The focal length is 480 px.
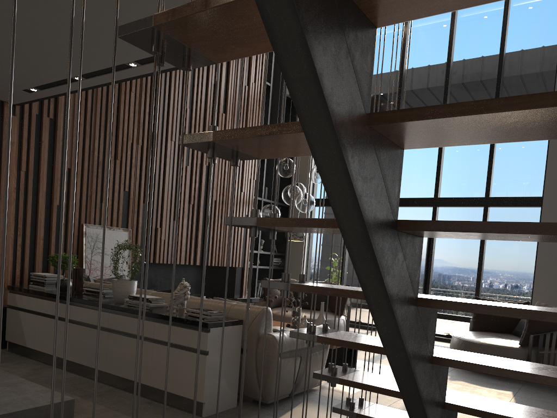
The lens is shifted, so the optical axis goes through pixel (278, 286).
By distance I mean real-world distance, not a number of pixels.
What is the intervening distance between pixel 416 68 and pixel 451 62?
0.64 m

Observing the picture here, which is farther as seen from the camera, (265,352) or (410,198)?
(410,198)

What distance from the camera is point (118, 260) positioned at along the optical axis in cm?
433

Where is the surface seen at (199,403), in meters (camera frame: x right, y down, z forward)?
(-0.58, 0.86, 3.51)

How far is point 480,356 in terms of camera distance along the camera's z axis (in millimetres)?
1818

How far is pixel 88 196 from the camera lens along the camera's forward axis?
5993mm

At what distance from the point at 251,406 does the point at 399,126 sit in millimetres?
3087

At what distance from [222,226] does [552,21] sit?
6216 mm

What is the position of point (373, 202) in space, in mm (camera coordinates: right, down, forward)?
(236, -209, 1179)

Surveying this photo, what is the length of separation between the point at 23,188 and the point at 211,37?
194 inches

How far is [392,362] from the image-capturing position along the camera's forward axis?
157cm

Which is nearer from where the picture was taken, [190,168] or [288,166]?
[288,166]

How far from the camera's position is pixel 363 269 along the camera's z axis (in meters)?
1.28

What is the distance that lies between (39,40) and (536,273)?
720cm

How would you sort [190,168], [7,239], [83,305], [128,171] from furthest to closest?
[190,168]
[128,171]
[7,239]
[83,305]

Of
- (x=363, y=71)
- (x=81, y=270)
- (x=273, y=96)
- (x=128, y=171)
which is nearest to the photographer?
(x=363, y=71)

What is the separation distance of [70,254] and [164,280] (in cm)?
674

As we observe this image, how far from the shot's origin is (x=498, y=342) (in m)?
5.84

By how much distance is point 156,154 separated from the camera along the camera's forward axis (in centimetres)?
682

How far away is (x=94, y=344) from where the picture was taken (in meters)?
4.20

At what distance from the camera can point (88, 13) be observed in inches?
118

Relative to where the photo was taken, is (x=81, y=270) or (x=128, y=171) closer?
(x=81, y=270)

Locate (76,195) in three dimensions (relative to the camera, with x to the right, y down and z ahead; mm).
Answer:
(-2476, -1116, 5849)
